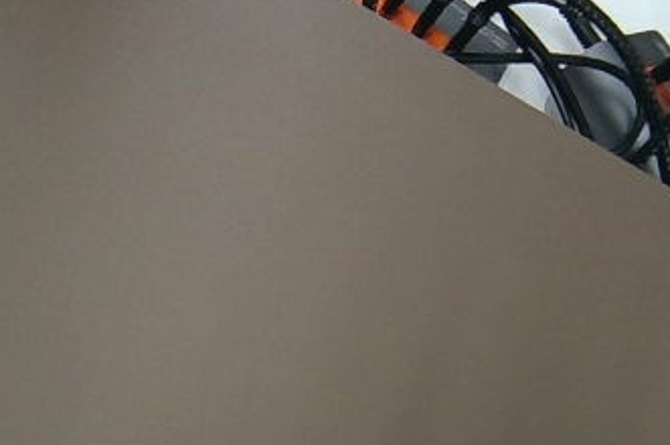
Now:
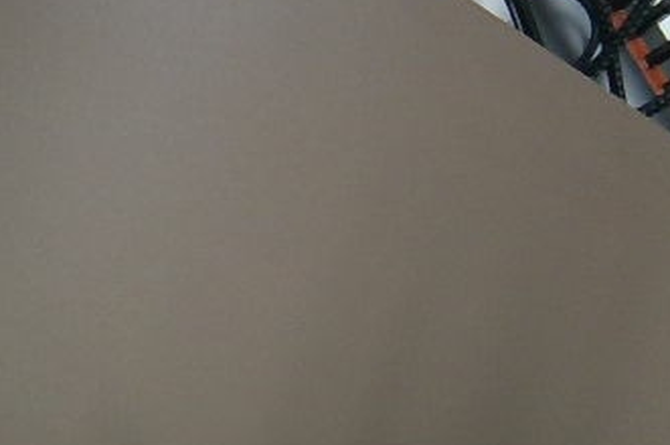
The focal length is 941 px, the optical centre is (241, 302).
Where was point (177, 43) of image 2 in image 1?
[226, 166]
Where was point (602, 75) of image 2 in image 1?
[651, 162]
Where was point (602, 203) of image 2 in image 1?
[660, 300]
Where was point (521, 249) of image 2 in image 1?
[580, 355]
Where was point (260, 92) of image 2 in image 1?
[310, 210]
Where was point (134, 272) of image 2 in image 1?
[194, 407]
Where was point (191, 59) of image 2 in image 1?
[241, 182]
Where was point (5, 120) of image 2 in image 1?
[61, 259]
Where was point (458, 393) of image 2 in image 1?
out of view
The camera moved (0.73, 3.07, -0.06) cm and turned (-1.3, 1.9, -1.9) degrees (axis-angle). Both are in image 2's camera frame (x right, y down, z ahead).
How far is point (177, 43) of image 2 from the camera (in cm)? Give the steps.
In image 1: (226, 166)
Lens distortion: small
Corrected for the turn = (226, 166) rotated by (1.3, -1.9, 1.9) degrees = (200, 143)
Disparity in y = 143 − 43 = 100 px
Pixels from centre = 143 − 302 = -159 px
Depth = (focal length × move down − pixels from centre × move ahead) ÷ disparity = (941 × 3.07 − (-159) × (-0.06)) ÷ 100 = (2888.87 − 9.54) ÷ 100 = 2879.33 ÷ 100 = 28.8 cm
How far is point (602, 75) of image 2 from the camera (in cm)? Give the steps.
In image 1: (651, 162)
Lens distortion: small
Corrected for the turn = (651, 162) rotated by (1.3, -1.9, 1.9) degrees = (620, 155)
Disparity in y = 155 − 75 = 80 px
Pixels from centre = 155 − 302 = -147 px
Depth = (focal length × move down − pixels from centre × move ahead) ÷ disparity = (941 × 3.07 − (-147) × (-0.06)) ÷ 80 = (2888.87 − 8.82) ÷ 80 = 2880.05 ÷ 80 = 36.0 cm
